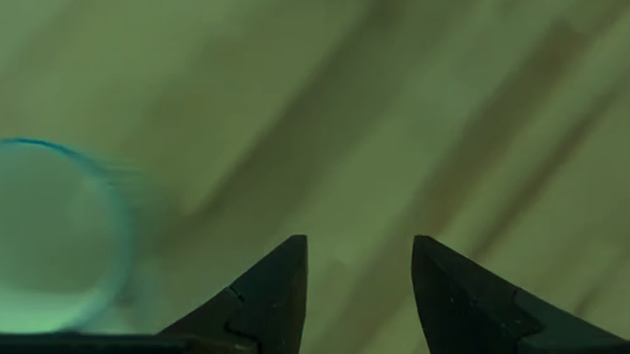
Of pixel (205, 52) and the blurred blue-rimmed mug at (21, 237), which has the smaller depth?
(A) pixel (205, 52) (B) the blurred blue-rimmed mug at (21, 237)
(B)
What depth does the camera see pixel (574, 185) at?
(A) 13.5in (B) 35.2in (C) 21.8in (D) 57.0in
(A)
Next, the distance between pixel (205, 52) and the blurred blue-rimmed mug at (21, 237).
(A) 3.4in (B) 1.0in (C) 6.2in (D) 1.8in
(C)
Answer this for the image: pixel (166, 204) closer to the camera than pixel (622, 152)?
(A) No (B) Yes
(B)
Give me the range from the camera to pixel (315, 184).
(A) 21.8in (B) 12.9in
(B)
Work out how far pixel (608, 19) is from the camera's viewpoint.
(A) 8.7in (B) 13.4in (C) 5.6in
(B)
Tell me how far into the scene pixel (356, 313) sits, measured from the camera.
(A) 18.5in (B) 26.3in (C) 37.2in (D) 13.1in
(D)
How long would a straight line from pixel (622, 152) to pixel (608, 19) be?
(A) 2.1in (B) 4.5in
(B)
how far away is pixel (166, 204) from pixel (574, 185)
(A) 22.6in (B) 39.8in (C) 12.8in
(C)
